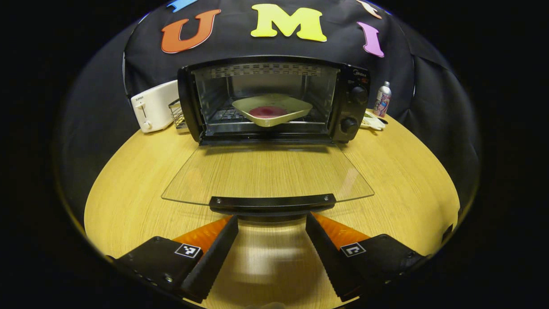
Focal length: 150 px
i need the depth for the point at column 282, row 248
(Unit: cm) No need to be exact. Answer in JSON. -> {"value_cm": 13}
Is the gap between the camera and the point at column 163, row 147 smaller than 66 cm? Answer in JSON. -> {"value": true}
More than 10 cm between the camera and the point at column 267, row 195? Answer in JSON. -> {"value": true}
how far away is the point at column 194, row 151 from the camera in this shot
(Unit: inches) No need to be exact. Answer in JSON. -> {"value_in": 10}
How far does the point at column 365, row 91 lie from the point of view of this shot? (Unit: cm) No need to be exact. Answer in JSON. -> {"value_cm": 18}
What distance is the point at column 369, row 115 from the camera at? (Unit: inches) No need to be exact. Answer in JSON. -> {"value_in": 16}
